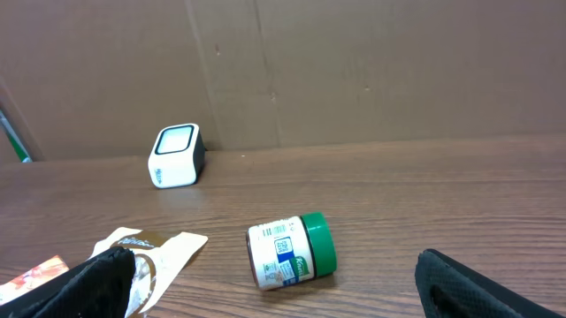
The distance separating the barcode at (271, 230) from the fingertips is 20 cm.
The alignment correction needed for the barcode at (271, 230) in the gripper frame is 1 cm to the left and 12 cm down.
